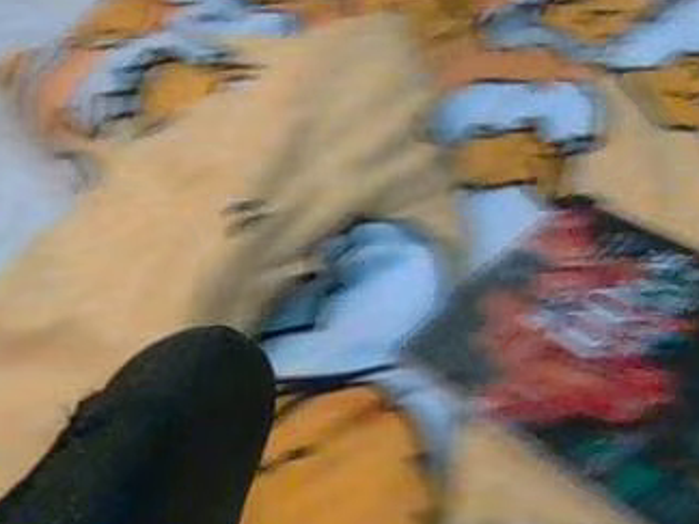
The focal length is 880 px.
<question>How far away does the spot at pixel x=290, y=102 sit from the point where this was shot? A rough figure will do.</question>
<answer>52 centimetres.</answer>
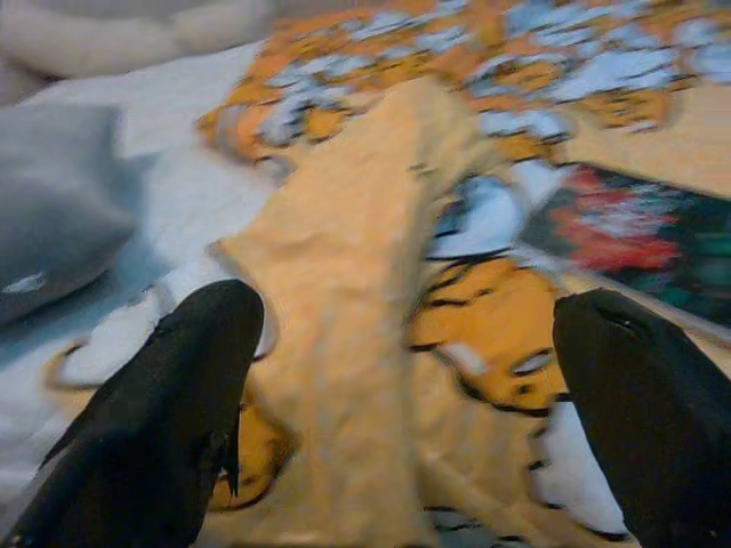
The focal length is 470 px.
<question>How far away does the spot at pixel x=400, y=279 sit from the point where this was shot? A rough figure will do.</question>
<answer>36 centimetres.</answer>
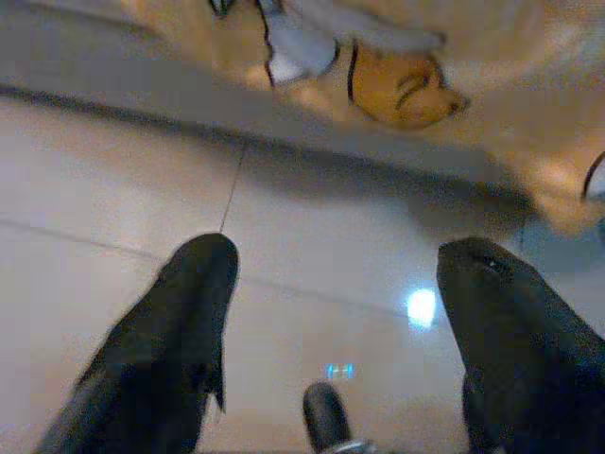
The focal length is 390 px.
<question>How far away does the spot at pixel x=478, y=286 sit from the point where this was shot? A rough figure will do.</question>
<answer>8 centimetres.</answer>
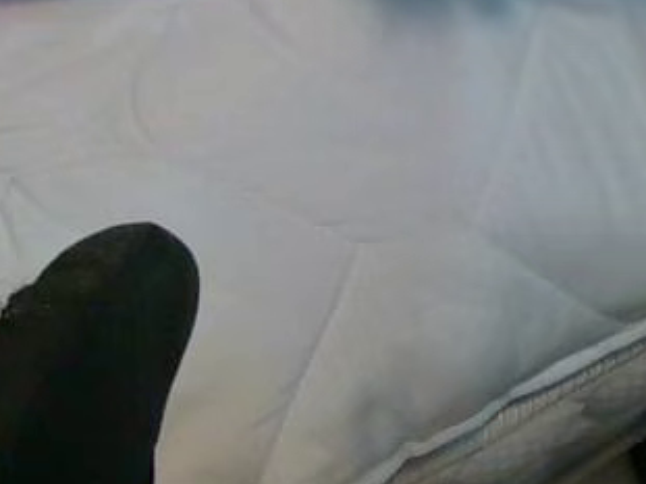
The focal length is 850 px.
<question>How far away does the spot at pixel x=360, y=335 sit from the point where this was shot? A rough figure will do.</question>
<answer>27 centimetres.</answer>
